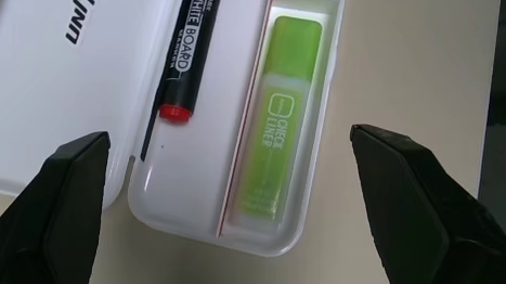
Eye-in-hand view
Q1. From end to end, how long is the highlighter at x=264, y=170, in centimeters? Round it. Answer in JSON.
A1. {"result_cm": 11}

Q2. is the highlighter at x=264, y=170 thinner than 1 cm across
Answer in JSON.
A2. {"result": false}

